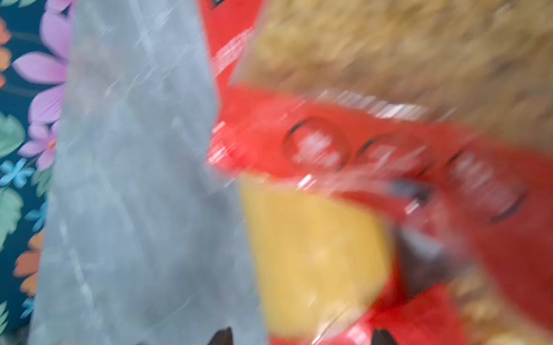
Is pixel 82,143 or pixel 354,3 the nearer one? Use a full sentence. For pixel 82,143 versus pixel 354,3, closer to the camera is pixel 354,3.
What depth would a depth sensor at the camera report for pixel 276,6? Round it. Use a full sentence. Seen from the camera, pixel 276,6 lies at a depth of 13 centimetres.
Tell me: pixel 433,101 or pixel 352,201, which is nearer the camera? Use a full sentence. Depth-wise, of pixel 433,101 and pixel 352,201, the nearer is pixel 433,101.
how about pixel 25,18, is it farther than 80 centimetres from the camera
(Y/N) N
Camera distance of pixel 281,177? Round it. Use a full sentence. Pixel 281,177 has a depth from the camera of 13 centimetres.
